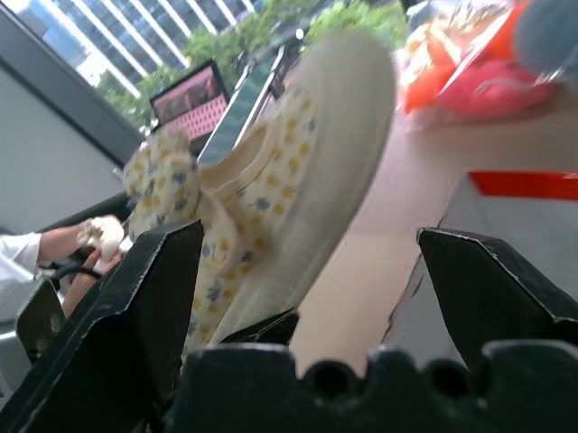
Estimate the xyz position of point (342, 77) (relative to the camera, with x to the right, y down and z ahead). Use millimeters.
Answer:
(23, -56, 143)

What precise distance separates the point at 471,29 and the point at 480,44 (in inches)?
1.20

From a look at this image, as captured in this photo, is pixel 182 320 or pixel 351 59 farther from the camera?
pixel 351 59

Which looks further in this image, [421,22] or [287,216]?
[421,22]

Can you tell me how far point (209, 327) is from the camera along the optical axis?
169 millimetres

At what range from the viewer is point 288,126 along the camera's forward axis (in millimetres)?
161

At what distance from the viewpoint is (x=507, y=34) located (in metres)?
0.314

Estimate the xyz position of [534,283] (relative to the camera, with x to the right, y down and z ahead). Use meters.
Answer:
(0.045, 0.012, 0.064)

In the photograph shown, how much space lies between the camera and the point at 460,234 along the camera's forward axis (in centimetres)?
8.4

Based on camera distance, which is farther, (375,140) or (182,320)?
(375,140)

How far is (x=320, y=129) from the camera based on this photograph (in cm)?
14.8

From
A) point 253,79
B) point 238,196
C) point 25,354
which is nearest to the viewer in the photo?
point 25,354

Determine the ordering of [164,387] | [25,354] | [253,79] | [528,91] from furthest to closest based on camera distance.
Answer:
1. [253,79]
2. [528,91]
3. [25,354]
4. [164,387]

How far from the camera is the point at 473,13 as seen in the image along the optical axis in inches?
13.99

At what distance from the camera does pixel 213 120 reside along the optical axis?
833 mm

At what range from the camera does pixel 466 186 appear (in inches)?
9.23

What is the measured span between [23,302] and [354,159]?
0.136 m

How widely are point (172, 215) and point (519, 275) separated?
0.142 meters

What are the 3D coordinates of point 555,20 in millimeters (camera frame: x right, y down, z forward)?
(219, -160, 286)

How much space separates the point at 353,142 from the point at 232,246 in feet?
0.224

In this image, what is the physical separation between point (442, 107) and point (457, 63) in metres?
0.044

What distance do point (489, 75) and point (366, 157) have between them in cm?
26.0

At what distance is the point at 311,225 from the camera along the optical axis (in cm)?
15.3
